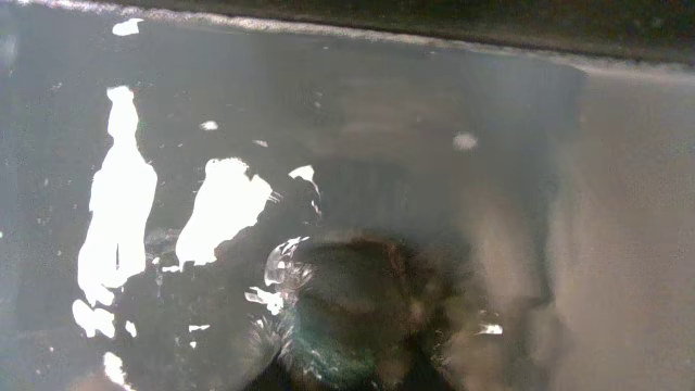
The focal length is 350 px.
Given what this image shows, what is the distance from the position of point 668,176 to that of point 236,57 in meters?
0.114

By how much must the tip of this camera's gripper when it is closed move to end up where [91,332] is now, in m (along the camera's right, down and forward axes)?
(-0.069, 0.004, 0.000)

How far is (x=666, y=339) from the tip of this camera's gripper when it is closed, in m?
0.088

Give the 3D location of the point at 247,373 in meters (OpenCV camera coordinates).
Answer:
(-0.027, 0.048, 0.095)

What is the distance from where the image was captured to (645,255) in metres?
0.090

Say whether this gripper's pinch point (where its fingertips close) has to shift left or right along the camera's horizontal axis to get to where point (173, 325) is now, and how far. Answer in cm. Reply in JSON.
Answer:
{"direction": "left", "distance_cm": 4.6}

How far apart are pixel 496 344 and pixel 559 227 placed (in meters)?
0.034

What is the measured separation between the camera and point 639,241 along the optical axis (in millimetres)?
89

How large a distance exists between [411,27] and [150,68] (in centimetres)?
6.2

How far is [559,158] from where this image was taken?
85 millimetres

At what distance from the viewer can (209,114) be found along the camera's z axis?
0.085 meters

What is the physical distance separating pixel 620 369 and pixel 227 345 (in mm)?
106

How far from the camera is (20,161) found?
0.296ft

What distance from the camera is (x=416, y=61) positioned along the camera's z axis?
0.082m

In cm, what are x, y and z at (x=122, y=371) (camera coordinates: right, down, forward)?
(-6.3, 4.9, 9.7)

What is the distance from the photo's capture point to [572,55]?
0.269 ft

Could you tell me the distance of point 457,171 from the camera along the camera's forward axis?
0.280 feet

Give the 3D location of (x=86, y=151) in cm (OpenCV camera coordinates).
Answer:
(-6.6, -1.1, 8.8)

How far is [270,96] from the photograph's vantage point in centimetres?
8.4

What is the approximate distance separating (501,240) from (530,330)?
2.6 cm

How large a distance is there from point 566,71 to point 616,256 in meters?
0.048
